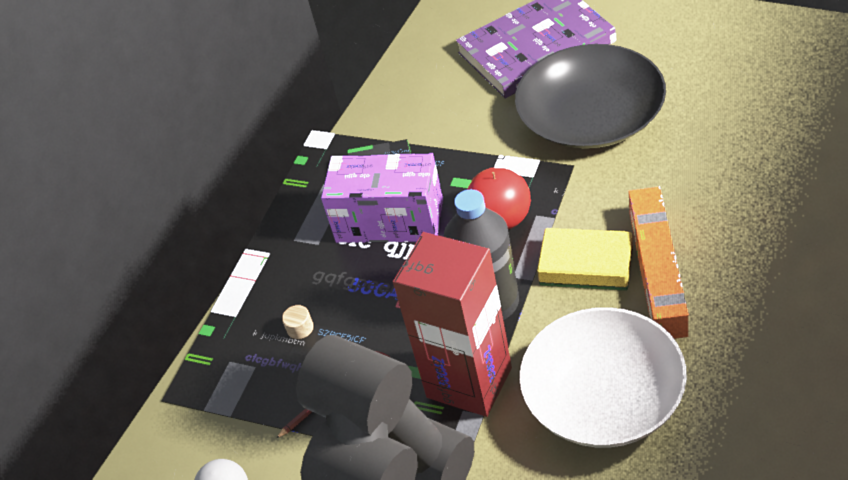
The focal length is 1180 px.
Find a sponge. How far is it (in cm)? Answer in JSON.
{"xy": [585, 259], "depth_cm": 134.7}
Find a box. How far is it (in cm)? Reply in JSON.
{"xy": [454, 322], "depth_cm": 114.6}
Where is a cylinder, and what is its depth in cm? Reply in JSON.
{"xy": [297, 322], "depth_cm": 135.7}
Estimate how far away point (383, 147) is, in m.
1.517
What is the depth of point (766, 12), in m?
1.615
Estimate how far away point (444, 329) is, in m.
1.164
